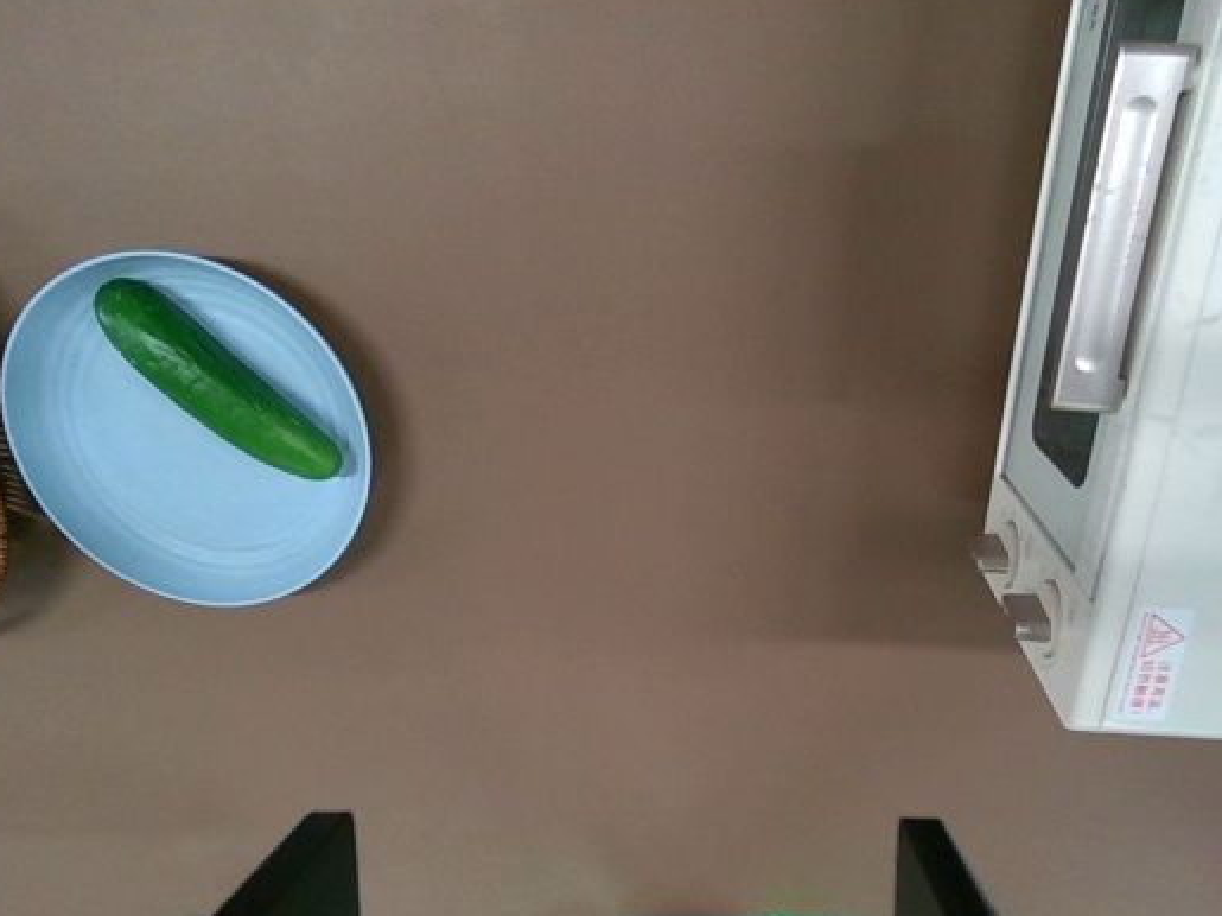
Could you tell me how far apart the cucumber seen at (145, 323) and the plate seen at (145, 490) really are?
Roughly 124 mm
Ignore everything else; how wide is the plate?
Roughly 227 mm
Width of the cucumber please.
Roughly 39 mm
